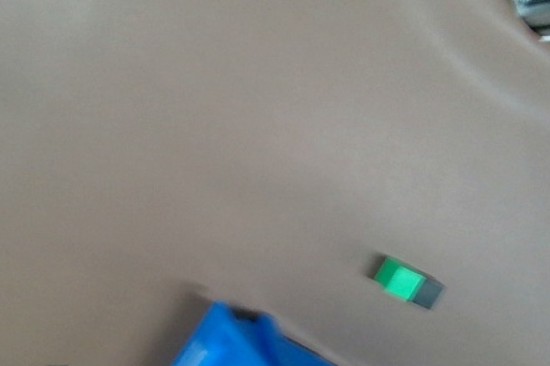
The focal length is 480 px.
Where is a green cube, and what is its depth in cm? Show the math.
Position in the image: (401, 281)
Edge pixels: (380, 269), (417, 291)
Apparent span = √((417 − 380)² + (291 − 269)²) = 43 px
Physical span ≈ 5.1 cm
Depth = focal length × physical span ÷ apparent span = 480 × 5.1 ÷ 43 = 56.9 cm
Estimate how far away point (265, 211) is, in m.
0.562
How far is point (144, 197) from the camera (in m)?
0.543
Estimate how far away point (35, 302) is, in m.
0.564
